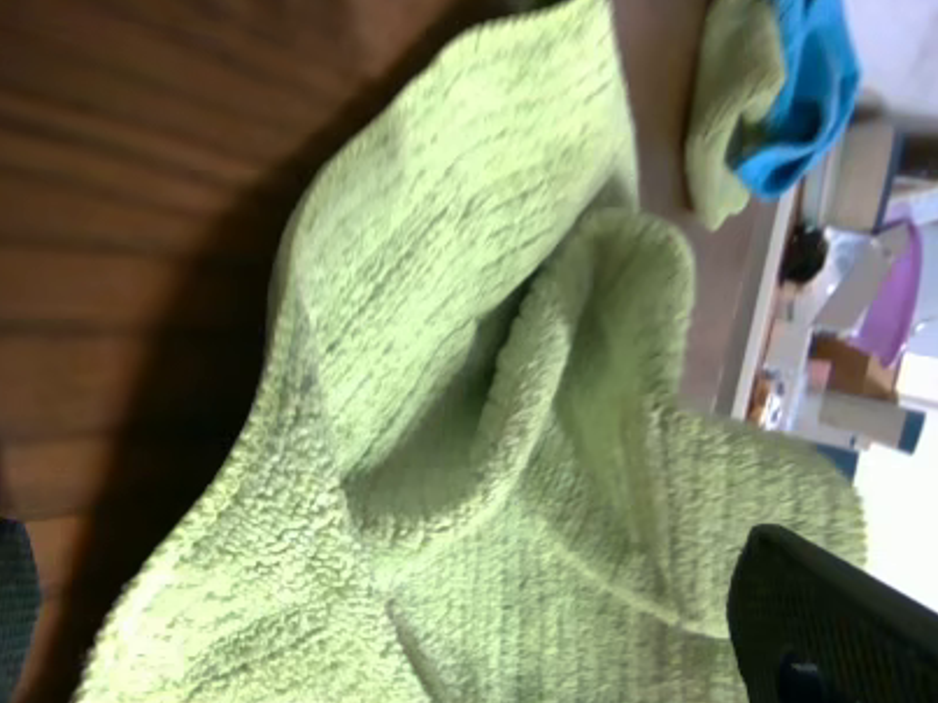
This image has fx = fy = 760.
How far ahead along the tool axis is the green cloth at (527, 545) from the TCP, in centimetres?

9.8 cm.

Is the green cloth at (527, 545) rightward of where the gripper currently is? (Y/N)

Y.

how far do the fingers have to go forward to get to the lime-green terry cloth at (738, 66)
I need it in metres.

0.333 m.

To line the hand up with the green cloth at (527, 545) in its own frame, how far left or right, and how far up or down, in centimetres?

Right by 4.6 cm and down by 9.4 cm.

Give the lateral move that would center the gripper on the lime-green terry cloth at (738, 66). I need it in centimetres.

Right by 18.8 cm.

